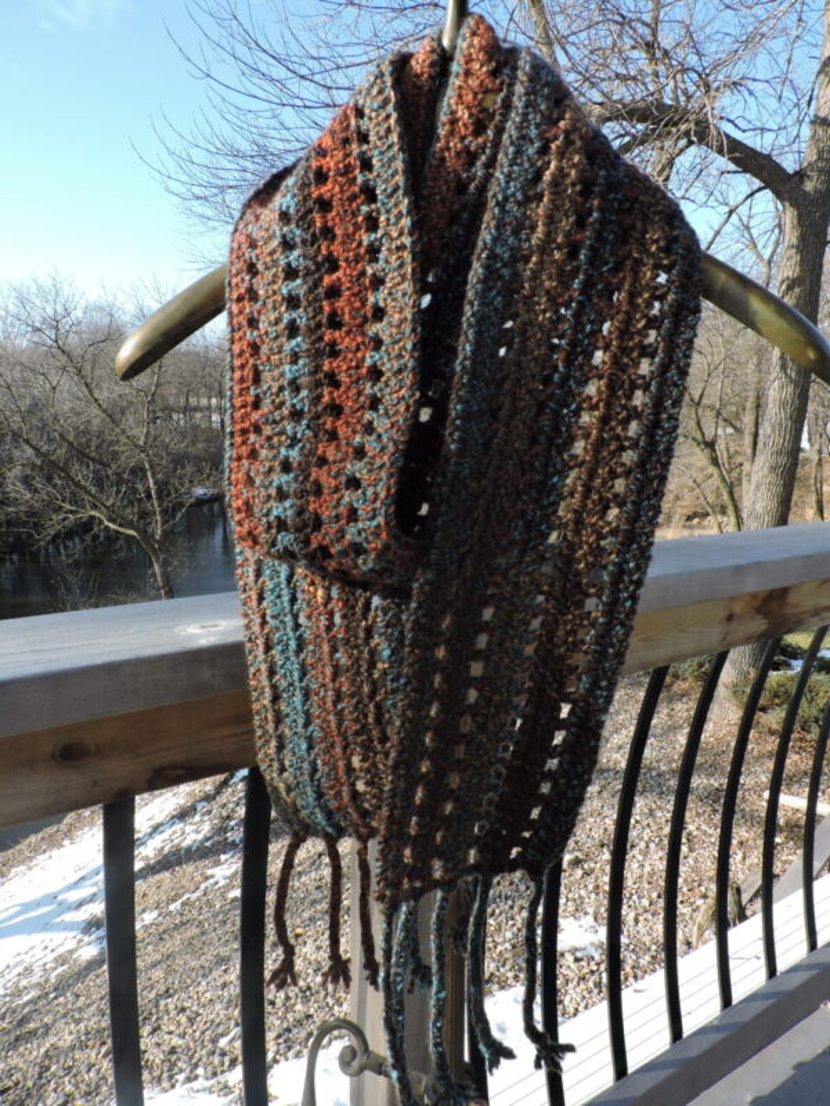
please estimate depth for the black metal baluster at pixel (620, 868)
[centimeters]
approx. 178.5 cm

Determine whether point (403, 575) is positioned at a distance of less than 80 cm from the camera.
no

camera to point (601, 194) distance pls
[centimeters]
approx. 113.6 cm

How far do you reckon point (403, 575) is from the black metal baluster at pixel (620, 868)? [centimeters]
approx. 90.4 cm

